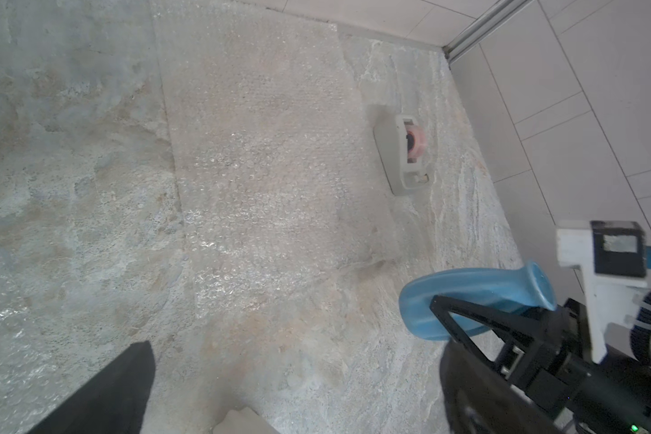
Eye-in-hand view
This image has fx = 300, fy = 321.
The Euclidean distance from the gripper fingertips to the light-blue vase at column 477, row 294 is 9.7 in.
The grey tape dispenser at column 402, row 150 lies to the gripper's right.
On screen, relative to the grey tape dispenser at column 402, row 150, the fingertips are lower.
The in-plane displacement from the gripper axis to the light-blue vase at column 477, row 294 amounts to 6.3 in right and 5.1 in down.
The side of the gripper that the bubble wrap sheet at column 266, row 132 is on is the left.
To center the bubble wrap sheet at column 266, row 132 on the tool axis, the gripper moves 1.9 in left and 1.9 in down.
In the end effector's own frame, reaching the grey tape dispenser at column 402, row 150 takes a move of 6.1 in right, 3.5 in down and 14.3 in forward.
